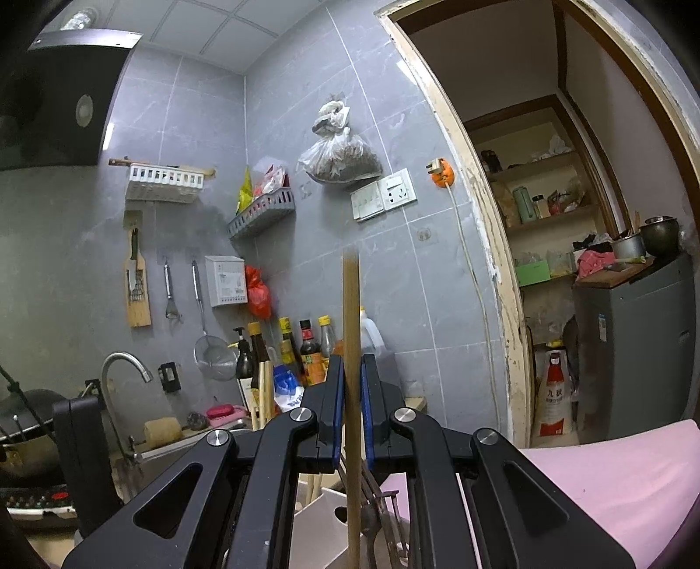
Which of the two, the spot at 148,410 or the spot at 176,363, is further from the camera? Reply in plain English.
Out of the spot at 148,410 and the spot at 176,363, the one further from the camera is the spot at 176,363.
Tell me the distance between the camera and the spot at 448,224. Reply in plain English.
The spot at 448,224 has a depth from the camera of 53.9 cm.
The spot at 427,69 is less than 97 cm from camera, true?
Yes
Work out how far the spot at 153,328 is from the camera's viewpoint. Reply in plain English.
The estimated depth of the spot at 153,328 from the camera is 60.1 cm.
Tell me the distance from the viewpoint to the spot at 518,138. Reply in plain English.
The distance between the lens and the spot at 518,138 is 137.6 cm.
Report the depth value at the spot at 535,174. Reply in plain English.
Looking through the camera, the spot at 535,174 is about 136.4 cm away.
